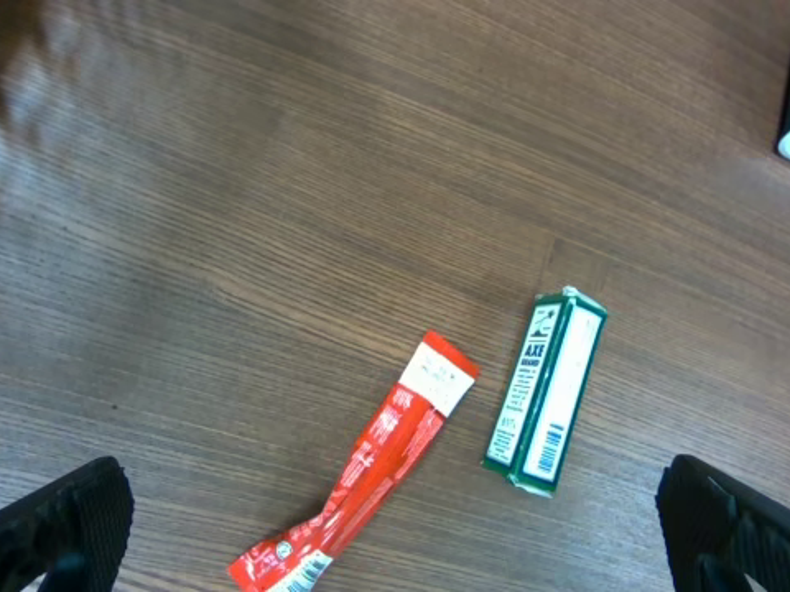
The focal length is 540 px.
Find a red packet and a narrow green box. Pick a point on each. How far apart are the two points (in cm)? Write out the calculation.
Red packet: pixel (285, 561), depth ≈ 23.8 cm
Narrow green box: pixel (563, 334), depth ≈ 26.3 cm
Offset across the image ≈ 16.5 cm
Depth offset = 26.3 - 23.8 = 2.5 cm
Total distance = √(offset across the image² + depth offset²) = √(16.5² + 2.5²) = 16.7 cm
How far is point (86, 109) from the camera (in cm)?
24.6
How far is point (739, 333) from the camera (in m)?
0.333
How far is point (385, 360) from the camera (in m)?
0.270
